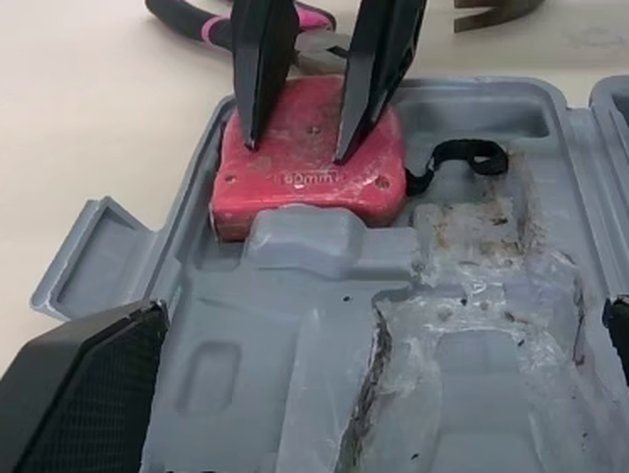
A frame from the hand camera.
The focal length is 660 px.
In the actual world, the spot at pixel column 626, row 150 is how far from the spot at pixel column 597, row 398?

approx. 8.4cm

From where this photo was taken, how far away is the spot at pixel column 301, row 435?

approx. 14.2cm

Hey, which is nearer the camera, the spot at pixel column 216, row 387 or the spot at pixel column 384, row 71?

the spot at pixel column 216, row 387

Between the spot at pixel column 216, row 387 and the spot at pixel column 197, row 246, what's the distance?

approx. 4.8cm

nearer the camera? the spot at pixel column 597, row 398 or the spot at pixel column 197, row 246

the spot at pixel column 597, row 398

